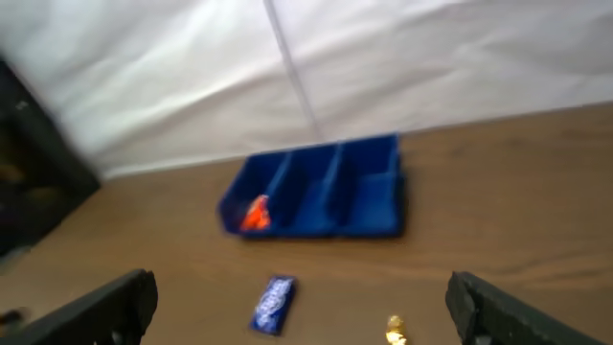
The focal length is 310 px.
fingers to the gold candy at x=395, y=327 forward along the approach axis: 158 mm.
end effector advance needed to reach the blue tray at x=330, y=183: 343 mm.
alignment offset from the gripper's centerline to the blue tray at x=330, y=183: Right: 33 mm / down: 164 mm.
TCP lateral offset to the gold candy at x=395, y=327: Right: 99 mm.
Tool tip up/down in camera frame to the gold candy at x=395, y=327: Down.
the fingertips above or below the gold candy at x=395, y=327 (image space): Above.
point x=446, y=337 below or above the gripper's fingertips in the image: Below.
